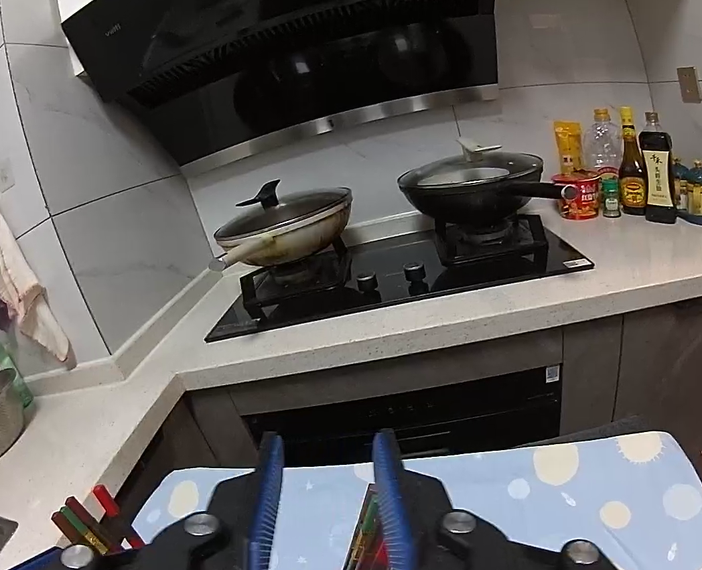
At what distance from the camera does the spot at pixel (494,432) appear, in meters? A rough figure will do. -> 0.69 meters.
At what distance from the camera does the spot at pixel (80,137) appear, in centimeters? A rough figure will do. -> 71 centimeters.
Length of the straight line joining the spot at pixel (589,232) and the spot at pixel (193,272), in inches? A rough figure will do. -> 40 inches.
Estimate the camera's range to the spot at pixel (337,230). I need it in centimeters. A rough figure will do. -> 88 centimeters.
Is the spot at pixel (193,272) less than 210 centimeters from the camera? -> Yes.
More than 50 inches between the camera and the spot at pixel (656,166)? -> No.
